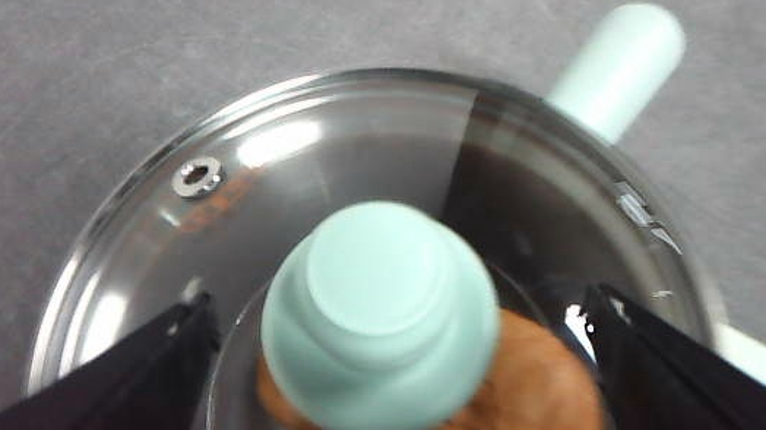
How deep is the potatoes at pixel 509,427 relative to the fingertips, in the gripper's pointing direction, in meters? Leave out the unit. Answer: 0.009
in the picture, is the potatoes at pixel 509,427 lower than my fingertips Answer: yes
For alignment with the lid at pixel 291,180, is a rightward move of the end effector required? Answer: no
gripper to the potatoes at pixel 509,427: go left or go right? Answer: right
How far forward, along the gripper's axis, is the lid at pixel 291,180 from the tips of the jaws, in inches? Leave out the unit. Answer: 2.6
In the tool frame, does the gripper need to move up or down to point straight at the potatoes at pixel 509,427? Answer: down
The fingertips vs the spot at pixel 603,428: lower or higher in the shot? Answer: higher
